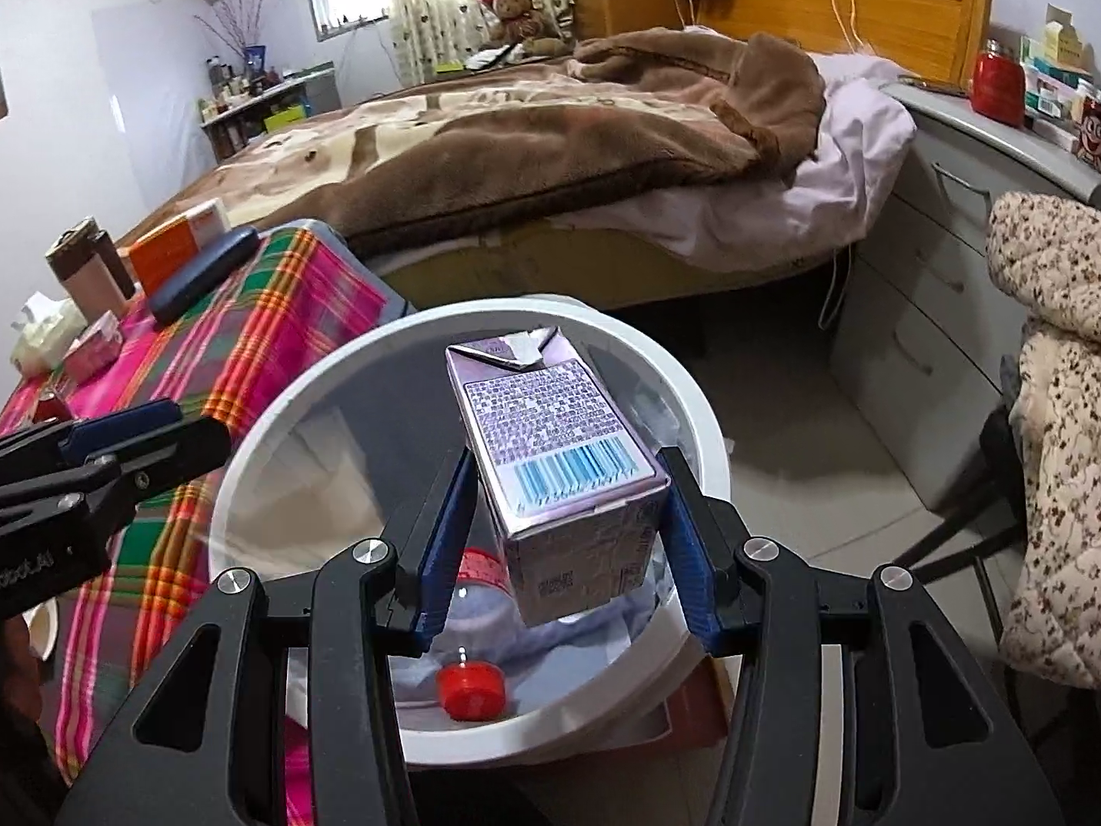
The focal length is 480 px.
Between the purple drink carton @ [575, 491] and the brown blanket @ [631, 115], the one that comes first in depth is the purple drink carton.
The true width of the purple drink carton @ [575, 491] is 36 millimeters.
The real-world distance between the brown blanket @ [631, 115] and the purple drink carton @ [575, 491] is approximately 606 millimeters.
